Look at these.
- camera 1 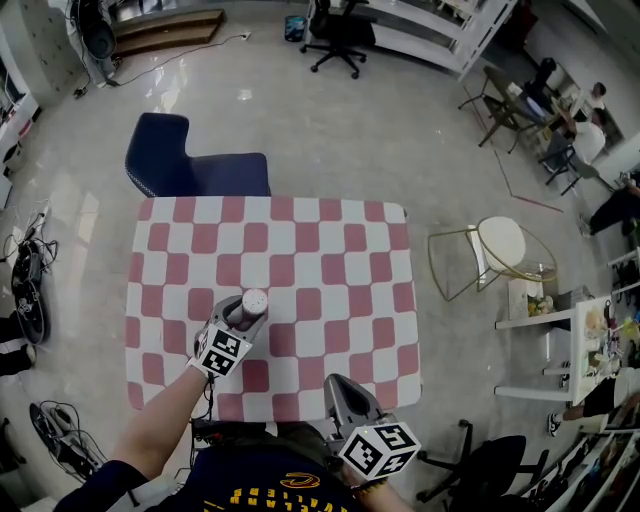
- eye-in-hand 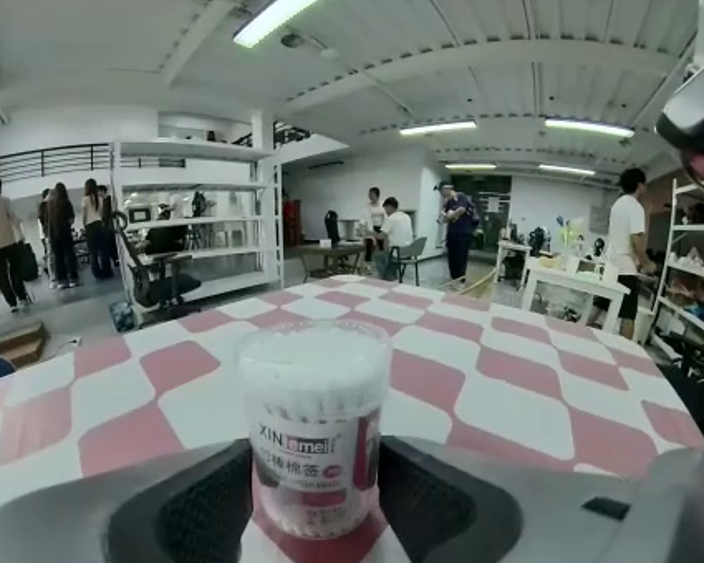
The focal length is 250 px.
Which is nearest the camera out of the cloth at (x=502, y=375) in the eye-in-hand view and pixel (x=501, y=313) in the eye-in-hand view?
The cloth at (x=502, y=375) in the eye-in-hand view.

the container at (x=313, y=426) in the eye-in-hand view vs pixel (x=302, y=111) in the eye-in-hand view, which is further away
Pixel (x=302, y=111) in the eye-in-hand view.

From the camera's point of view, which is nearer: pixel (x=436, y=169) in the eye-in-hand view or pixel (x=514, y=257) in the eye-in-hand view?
Pixel (x=514, y=257) in the eye-in-hand view.

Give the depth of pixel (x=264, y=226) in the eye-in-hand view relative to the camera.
Around 11.9 ft.

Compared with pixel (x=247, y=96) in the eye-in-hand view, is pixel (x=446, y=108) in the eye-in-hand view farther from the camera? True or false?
True.

